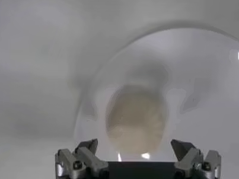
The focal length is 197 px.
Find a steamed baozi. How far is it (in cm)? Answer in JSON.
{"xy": [136, 120], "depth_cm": 27.9}
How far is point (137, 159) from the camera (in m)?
0.279
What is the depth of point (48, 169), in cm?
27.6
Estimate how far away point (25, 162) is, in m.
0.274
